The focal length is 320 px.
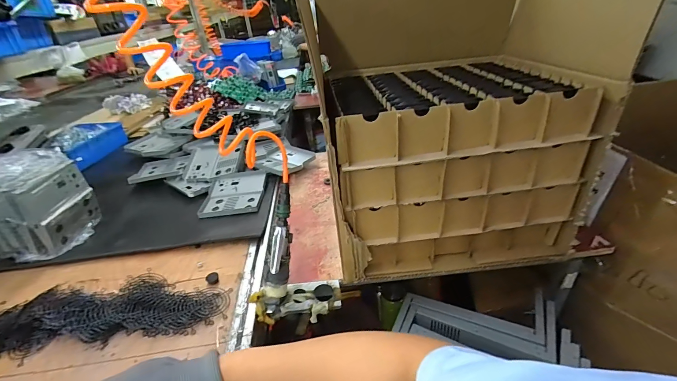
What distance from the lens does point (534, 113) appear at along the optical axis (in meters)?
0.467

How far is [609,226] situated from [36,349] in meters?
1.045

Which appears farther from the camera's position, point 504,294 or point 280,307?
point 504,294

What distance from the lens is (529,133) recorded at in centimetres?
49.1

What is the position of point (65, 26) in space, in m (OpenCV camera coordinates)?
(-0.864, -0.517, 1.001)

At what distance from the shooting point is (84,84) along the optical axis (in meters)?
2.264

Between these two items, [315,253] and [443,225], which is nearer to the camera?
[443,225]

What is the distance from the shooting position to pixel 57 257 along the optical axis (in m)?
0.726

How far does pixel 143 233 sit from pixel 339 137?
23.56 inches

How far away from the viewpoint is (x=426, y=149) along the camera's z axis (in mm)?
498

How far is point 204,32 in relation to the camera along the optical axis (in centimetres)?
206.5

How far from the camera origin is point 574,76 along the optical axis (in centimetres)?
49.7

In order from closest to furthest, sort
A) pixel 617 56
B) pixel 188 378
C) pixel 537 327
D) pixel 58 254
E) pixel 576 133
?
pixel 188 378 < pixel 617 56 < pixel 576 133 < pixel 537 327 < pixel 58 254

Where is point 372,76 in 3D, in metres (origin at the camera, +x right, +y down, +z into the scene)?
(0.072, -0.244, 0.680)

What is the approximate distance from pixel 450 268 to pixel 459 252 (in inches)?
1.47

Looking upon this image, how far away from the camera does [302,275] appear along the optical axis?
0.629 m

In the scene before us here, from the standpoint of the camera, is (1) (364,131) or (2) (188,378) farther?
(1) (364,131)

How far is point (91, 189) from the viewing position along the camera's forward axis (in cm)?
80.1

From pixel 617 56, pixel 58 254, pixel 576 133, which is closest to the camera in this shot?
pixel 617 56

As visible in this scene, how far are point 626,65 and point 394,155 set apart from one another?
0.322 m

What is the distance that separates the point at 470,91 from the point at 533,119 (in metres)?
0.106

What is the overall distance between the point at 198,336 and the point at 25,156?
600mm

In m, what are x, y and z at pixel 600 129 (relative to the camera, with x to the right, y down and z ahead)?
(0.384, -0.089, 0.463)
